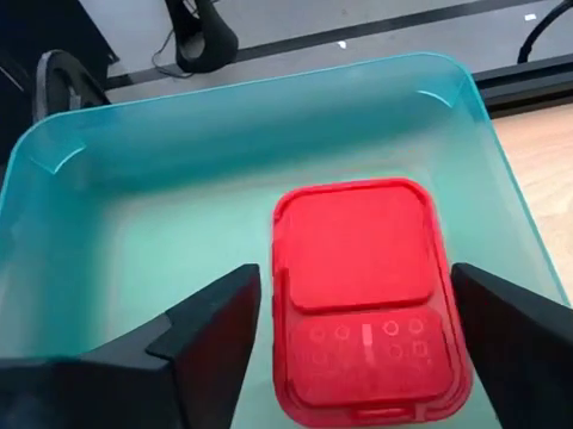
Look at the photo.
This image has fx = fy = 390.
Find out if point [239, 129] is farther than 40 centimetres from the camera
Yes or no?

no

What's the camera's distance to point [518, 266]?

around 13.2 centimetres

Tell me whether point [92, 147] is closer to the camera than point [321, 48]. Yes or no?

yes

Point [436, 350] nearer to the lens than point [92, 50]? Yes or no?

yes

